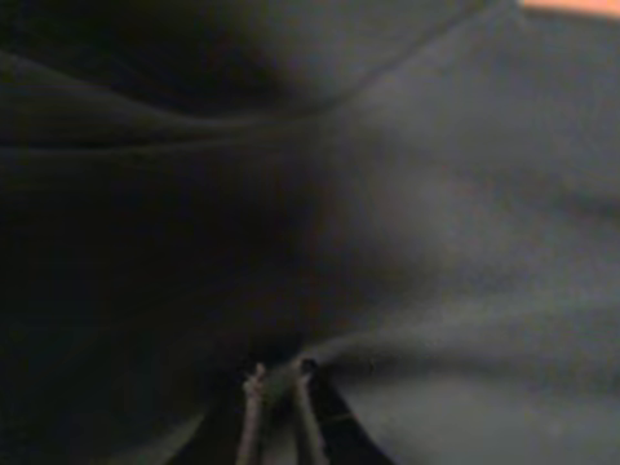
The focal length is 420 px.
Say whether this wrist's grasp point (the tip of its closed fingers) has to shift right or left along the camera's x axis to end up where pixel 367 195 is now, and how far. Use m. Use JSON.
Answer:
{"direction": "right", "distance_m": 0.025}

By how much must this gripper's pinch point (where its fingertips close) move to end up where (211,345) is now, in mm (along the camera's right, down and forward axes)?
(-17, -5, 11)

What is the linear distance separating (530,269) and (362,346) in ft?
0.21

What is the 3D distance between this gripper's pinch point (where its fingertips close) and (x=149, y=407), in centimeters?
3.3

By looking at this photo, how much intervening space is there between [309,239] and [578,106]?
11.0 cm

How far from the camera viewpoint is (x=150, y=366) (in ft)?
0.33

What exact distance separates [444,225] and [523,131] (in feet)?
0.15

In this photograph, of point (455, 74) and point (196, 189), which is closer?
point (196, 189)

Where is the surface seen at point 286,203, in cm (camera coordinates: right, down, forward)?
(-0.7, -0.8, 11.5)

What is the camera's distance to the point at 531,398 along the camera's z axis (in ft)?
0.47

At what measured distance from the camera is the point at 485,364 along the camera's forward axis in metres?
0.14

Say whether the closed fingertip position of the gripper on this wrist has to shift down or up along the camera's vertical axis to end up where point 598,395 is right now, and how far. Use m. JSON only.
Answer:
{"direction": "down", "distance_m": 0.023}

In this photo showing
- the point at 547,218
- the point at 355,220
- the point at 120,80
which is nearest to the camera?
the point at 120,80

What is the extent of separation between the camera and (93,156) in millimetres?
99

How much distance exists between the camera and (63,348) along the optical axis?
0.09 metres

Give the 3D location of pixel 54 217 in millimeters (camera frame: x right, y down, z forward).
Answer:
(-61, -4, 95)

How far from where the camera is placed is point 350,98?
4.83 inches

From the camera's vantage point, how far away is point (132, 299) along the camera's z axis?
100mm

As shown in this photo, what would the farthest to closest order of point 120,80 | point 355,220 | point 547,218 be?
point 547,218 → point 355,220 → point 120,80

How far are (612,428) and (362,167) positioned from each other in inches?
5.15

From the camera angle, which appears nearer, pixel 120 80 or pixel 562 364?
pixel 120 80

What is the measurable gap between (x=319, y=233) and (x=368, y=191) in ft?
0.07

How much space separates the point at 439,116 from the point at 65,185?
10.8 cm

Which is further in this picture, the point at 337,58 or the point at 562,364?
the point at 562,364

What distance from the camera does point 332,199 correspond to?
12.0 centimetres

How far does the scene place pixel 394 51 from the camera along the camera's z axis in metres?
0.13

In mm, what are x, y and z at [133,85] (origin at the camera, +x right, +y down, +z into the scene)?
(-45, -37, 103)
